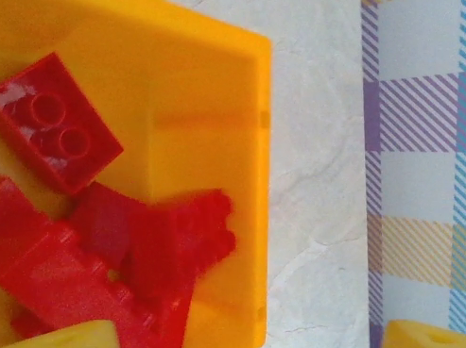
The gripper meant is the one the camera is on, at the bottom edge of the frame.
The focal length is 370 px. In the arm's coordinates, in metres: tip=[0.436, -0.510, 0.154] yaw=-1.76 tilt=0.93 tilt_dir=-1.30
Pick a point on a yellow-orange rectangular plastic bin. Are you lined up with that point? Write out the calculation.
Yellow-orange rectangular plastic bin: at (233, 94)
Spot straight below the gripper: (116, 288)
Offset right in the image ≈ 0.052 m
Offset up in the image ≈ 0.073 m
Image right, in the arm's axes = (cos(yaw), sin(yaw)) = (cos(-1.76), sin(-1.76)) = (-0.188, -0.982)
Image up, in the arm's axes = (-sin(yaw), cos(yaw)) = (0.982, -0.188)
Move = offset right × image right + offset up × image up = 0.052 × (-0.188, -0.982) + 0.073 × (0.982, -0.188) = (0.062, -0.065) m
New position = tip + move = (0.436, -0.510) + (0.062, -0.065) = (0.498, -0.575) m
Distance to move = √(0.062² + (-0.065)²) = 0.090 m
Lined up (within 0.02 m)? 0.090 ≥ 0.02, so no
